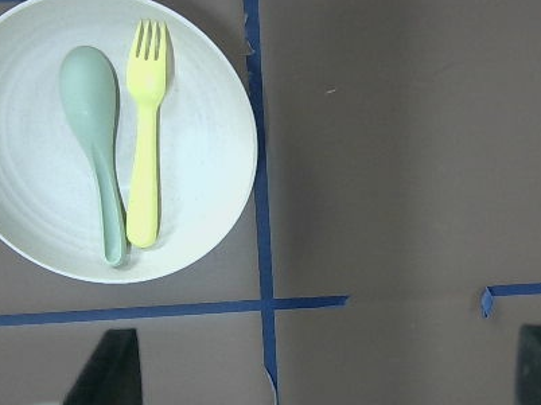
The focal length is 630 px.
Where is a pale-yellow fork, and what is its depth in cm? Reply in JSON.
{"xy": [144, 156], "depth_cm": 42.2}
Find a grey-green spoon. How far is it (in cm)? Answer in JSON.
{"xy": [102, 136], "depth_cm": 41.3}
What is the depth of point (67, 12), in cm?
38.7
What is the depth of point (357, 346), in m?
0.500
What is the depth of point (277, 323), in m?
0.490
